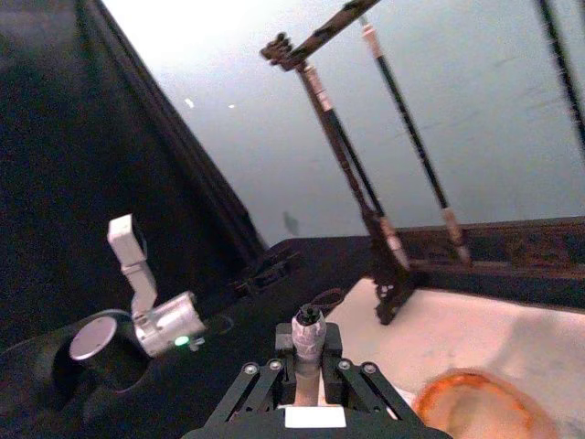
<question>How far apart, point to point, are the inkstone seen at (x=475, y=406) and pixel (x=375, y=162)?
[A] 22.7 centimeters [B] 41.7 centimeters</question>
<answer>B</answer>
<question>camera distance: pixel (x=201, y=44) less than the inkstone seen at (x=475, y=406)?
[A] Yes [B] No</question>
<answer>B</answer>
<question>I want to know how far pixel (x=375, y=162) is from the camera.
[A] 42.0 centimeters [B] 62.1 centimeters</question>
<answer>B</answer>
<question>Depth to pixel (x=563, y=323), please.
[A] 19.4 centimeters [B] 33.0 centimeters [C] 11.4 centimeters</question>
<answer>B</answer>
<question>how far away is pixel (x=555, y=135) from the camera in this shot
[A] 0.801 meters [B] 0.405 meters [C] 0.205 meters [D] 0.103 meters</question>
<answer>B</answer>
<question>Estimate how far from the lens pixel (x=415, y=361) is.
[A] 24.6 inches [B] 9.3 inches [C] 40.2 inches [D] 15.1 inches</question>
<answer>D</answer>
